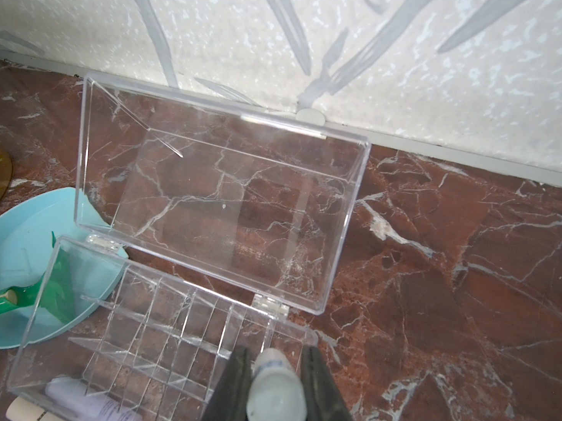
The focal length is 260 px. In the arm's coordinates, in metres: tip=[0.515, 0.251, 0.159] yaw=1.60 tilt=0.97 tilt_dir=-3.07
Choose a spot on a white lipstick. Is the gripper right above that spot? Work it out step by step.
White lipstick: pixel (275, 400)
Spot straight below the gripper: (275, 357)
Error right in the picture ≈ 0.001 m
Error up in the picture ≈ -0.011 m
Picture right, in the arm's axes = (cos(yaw), sin(yaw)) = (cos(1.60), sin(1.60)) = (-0.029, 1.000)
Picture up, in the arm's axes = (-sin(yaw), cos(yaw)) = (-1.000, -0.029)
Move = error right · picture right + error up · picture up = 0.001 · (-0.029, 1.000) + (-0.011) · (-1.000, -0.029) = (0.011, 0.001) m
Goal = tip + move = (0.515, 0.251) + (0.011, 0.001) = (0.526, 0.252) m
Distance to move = √(0.011² + 0.001²) = 0.011 m
Lined up (within 0.02 m)? 0.011 < 0.02, so yes
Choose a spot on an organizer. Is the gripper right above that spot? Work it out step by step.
Organizer: pixel (40, 296)
Spot straight below the gripper: (275, 357)
Error right in the picture ≈ -0.220 m
Error up in the picture ≈ 0.045 m
Picture right, in the arm's axes = (cos(yaw), sin(yaw)) = (cos(1.60), sin(1.60)) = (-0.029, 1.000)
Picture up, in the arm's axes = (-sin(yaw), cos(yaw)) = (-1.000, -0.029)
Move = error right · picture right + error up · picture up = -0.220 · (-0.029, 1.000) + 0.045 · (-1.000, -0.029) = (-0.039, -0.221) m
Goal = tip + move = (0.515, 0.251) + (-0.039, -0.221) = (0.476, 0.030) m
Distance to move = √((-0.039)² + (-0.221)²) = 0.224 m
Lined up (within 0.02 m)? 0.224 ≥ 0.02, so no
